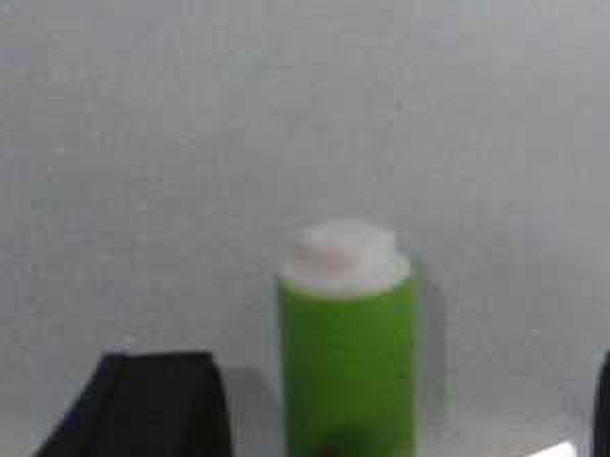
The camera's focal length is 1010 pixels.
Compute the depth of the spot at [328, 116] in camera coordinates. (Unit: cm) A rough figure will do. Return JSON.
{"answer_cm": 12}
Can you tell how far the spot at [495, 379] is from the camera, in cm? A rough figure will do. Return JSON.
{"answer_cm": 13}
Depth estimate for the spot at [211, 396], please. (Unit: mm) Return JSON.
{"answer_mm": 109}
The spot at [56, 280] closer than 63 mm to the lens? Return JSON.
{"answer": false}
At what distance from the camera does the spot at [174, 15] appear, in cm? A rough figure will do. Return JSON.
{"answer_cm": 12}
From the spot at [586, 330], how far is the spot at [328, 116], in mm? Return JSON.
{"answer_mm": 42}
